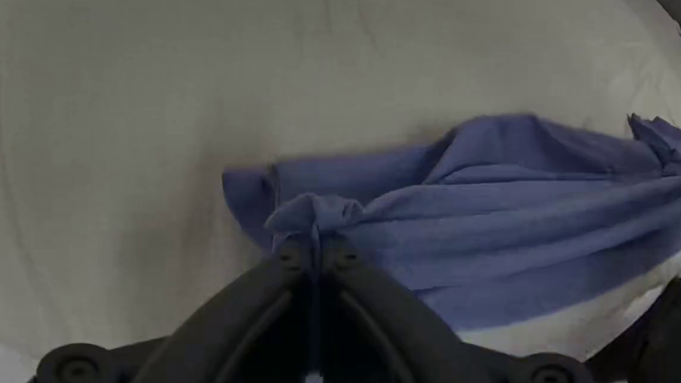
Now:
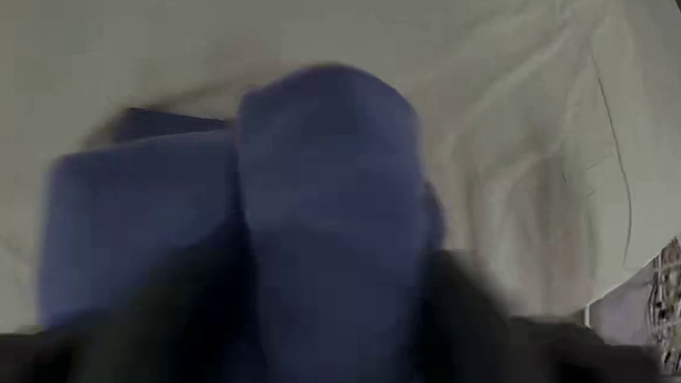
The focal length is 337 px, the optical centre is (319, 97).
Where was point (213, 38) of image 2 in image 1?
[516, 78]
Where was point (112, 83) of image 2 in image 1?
[476, 98]
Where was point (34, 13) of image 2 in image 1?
[382, 41]
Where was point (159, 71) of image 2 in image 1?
[499, 94]
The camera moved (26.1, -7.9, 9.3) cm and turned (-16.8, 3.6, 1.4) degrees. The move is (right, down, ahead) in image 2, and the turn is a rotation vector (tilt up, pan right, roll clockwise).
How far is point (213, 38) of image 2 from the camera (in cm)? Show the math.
Match in image 1: (516, 78)
Lens distortion: too large to triangulate
Depth ≈ 22.0 cm
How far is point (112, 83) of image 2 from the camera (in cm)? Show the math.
Match in image 1: (476, 98)
Lens distortion: too large to triangulate
Depth ≈ 19.3 cm
